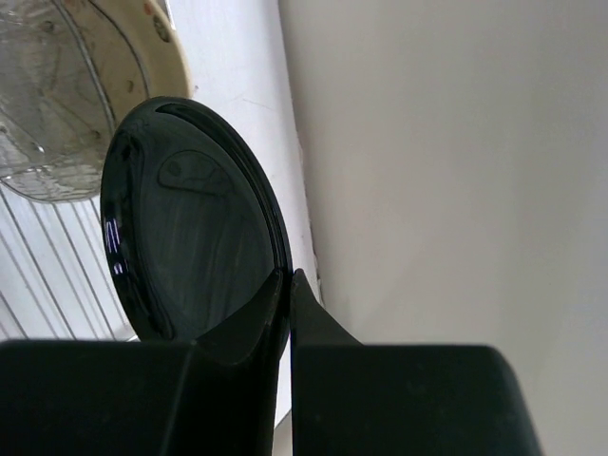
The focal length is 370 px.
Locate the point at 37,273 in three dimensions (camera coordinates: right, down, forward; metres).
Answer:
(-0.241, 0.036, 0.332)

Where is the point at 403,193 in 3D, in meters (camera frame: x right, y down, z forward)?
(0.140, -0.057, 0.528)

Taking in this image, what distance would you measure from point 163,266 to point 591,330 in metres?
0.511

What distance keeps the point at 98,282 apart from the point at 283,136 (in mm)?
324

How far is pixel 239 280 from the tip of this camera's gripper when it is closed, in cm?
2.8

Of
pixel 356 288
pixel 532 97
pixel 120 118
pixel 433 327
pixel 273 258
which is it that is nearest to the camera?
pixel 273 258

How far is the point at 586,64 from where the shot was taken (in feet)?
1.133

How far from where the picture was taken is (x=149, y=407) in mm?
30

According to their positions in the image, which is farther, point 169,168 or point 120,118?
point 120,118

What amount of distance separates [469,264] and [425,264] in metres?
0.066

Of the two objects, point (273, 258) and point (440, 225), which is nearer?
point (273, 258)

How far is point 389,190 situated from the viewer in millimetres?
540

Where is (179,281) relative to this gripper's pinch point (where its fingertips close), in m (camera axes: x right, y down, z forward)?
(-0.056, 0.007, 0.035)

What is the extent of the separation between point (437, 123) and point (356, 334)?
0.443 m

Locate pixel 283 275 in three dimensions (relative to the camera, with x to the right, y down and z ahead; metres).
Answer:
(-0.007, 0.015, 0.134)

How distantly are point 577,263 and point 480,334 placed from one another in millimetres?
182

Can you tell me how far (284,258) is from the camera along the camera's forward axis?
0.147m

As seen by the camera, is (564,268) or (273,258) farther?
(564,268)

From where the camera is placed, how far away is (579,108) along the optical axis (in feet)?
1.191

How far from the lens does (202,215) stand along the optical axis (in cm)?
16.9

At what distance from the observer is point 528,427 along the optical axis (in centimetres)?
3.0

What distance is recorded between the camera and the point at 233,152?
15.1cm

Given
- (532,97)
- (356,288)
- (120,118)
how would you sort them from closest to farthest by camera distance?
(120,118) → (532,97) → (356,288)

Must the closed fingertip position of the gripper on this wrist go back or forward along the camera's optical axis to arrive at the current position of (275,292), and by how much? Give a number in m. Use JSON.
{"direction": "back", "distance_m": 0.037}

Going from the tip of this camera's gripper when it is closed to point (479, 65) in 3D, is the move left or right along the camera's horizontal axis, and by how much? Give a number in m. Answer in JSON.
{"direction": "right", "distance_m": 0.195}

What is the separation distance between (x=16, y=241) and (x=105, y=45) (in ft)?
0.600

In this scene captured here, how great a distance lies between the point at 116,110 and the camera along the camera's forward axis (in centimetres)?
28.5
